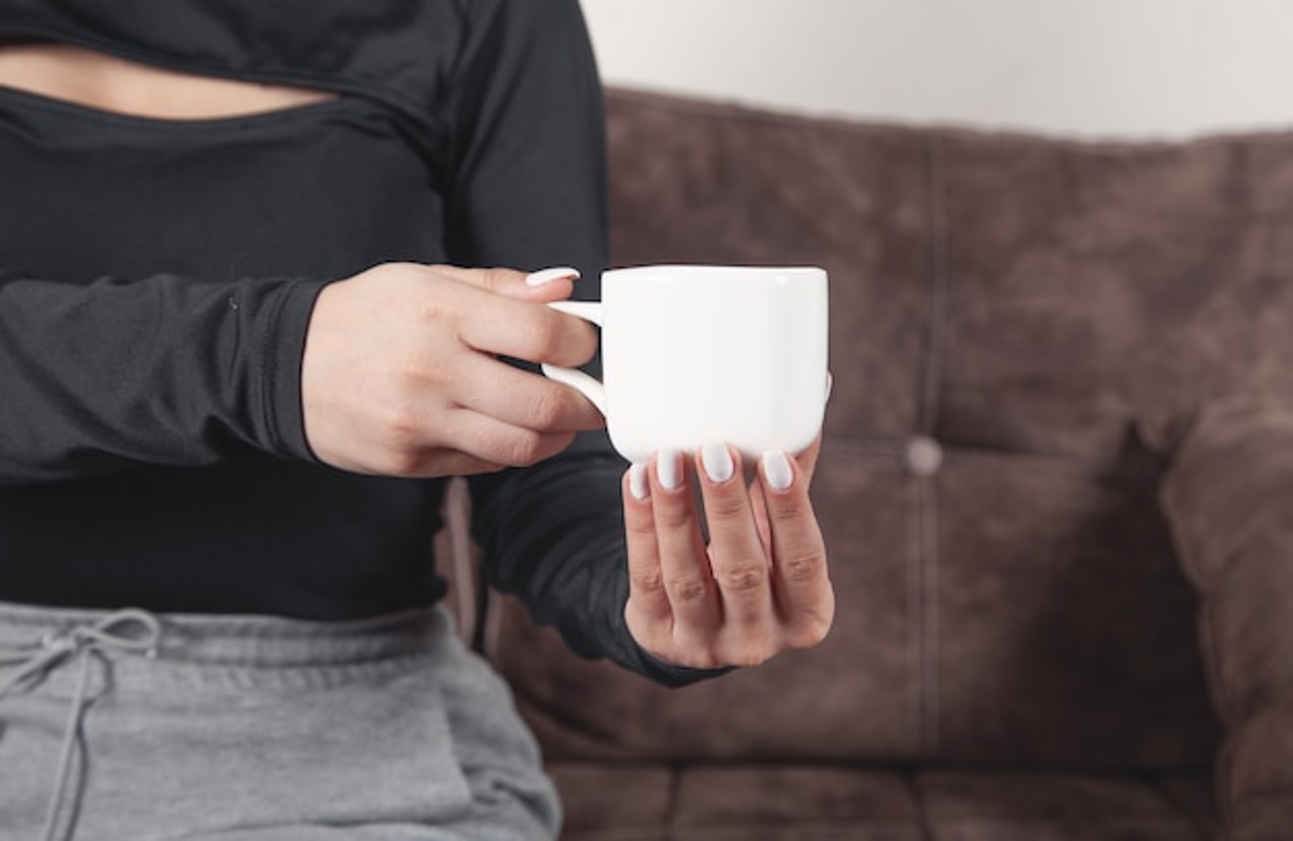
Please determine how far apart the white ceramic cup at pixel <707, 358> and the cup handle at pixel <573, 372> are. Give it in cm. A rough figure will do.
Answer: Somewhere around 7 cm.
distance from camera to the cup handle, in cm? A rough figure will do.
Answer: Maybe 87 cm.
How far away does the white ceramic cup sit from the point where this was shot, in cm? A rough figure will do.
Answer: Close to 81 cm.
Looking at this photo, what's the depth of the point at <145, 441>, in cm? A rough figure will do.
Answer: 93 cm from the camera.
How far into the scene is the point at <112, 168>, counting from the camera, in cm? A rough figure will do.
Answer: Estimated at 114 cm.
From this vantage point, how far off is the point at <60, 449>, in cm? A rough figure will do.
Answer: 96 cm from the camera.
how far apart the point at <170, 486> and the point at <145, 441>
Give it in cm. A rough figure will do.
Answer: About 18 cm.
